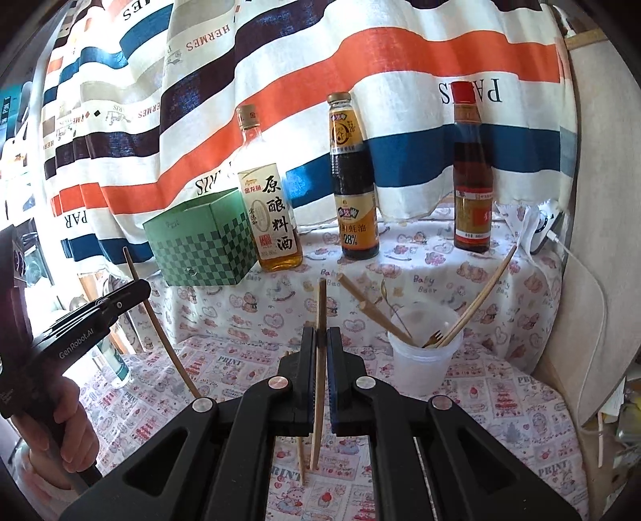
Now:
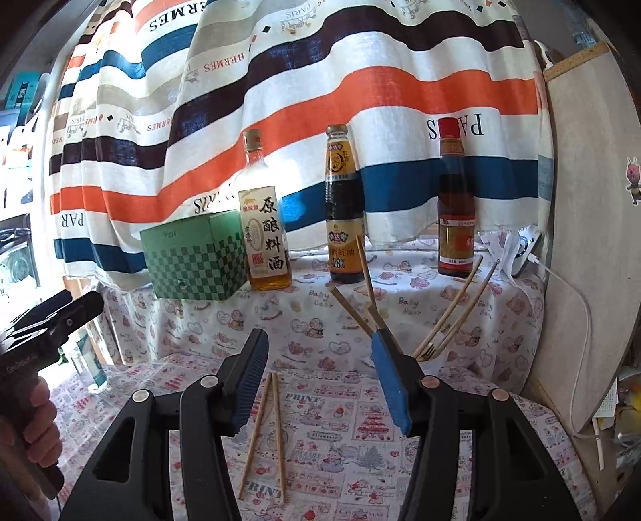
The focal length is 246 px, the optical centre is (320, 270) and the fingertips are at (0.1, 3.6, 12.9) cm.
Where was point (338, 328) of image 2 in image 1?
[352, 306]
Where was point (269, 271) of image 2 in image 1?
[279, 252]
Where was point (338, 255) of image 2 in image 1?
[349, 232]
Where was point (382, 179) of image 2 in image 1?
[392, 151]
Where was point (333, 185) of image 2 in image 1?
[339, 158]
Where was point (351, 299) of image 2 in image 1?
[364, 278]
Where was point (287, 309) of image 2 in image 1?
[300, 289]
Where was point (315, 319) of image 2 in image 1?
[328, 298]
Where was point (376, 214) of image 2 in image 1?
[388, 189]
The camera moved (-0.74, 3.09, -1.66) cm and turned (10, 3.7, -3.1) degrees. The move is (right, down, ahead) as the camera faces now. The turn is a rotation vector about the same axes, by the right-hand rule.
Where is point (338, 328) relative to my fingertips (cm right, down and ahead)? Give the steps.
In image 1: (352, 306)
Lens distortion: small
With the camera's turn undone = (352, 306) rotated by (-10, -3.7, 3.1) degrees = (334, 352)
Shift in y = 352 - 328 = 24 px
Pixels from centre = 352 - 270 = 82 px
Depth = (focal length * move down - pixels from centre * move ahead) / shift = (246 * 3.09 - 82 * (-1.66)) / 24 = (760.14 - (-136.12)) / 24 = 896.26 / 24 = 37.3 cm
Right of the camera = (x - centre x) * depth / focal length = (338 - 320) * 37.3 / 246 = 2.7 cm
Down from the camera = (y - centre y) * depth / focal length = (328 - 270) * 37.3 / 246 = 8.8 cm
Offset = (right, down, depth) - fingertips = (2.7, 8.8, 37.3) - (0.1, 3.6, 12.9) = (2.6, 5.2, 24.4) cm
Would the fingertips close on that exact spot? no
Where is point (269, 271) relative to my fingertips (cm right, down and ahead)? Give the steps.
In image 1: (279, 252)
Lens distortion: small
With the camera's turn undone = (279, 252) rotated by (-10, -3.7, 3.1) degrees = (262, 292)
Shift in y = 292 - 271 = 21 px
Pixels from centre = 292 - 270 = 22 px
Depth = (focal length * move down - pixels from centre * move ahead) / shift = (246 * 3.09 - 22 * (-1.66)) / 21 = (760.14 - (-36.52)) / 21 = 796.66 / 21 = 37.9 cm
Right of the camera = (x - centre x) * depth / focal length = (269 - 320) * 37.9 / 246 = -7.9 cm
Down from the camera = (y - centre y) * depth / focal length = (271 - 270) * 37.9 / 246 = 0.2 cm
Offset = (right, down, depth) - fingertips = (-7.9, 0.2, 37.9) - (0.1, 3.6, 12.9) = (-8.0, -3.4, 25.0) cm
Would the fingertips close on that exact spot? no
